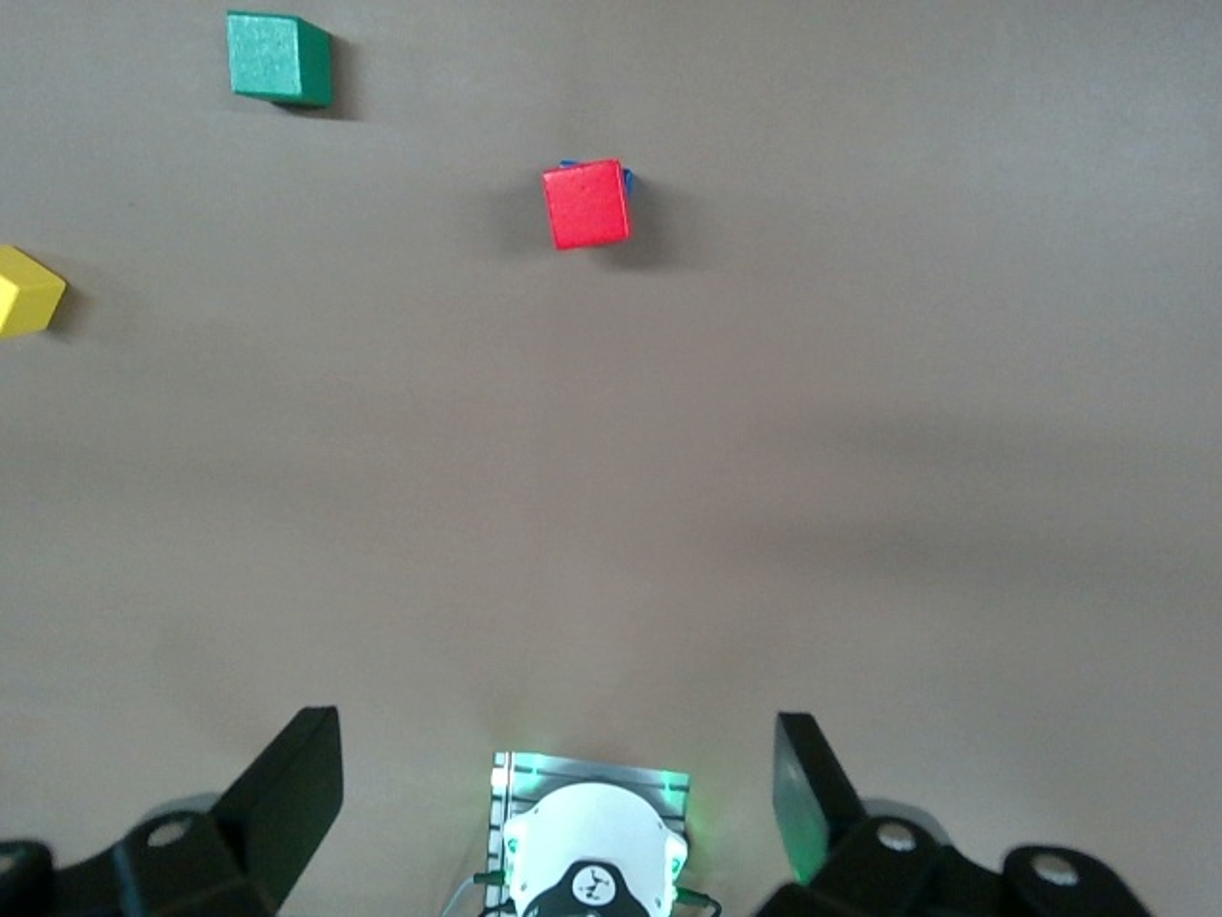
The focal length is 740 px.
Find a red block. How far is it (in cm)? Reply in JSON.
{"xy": [587, 195], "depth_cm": 47.3}
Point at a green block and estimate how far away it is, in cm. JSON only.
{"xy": [277, 52], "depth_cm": 49.0}
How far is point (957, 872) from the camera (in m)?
0.103
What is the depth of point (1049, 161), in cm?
53.5
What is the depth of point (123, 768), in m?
0.759
